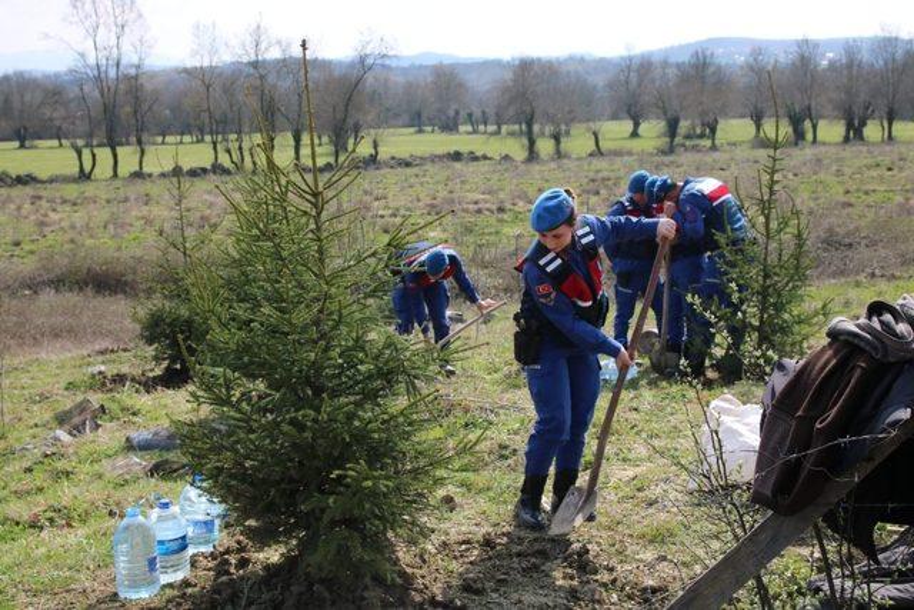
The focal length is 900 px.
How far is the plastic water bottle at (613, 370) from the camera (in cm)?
926.6
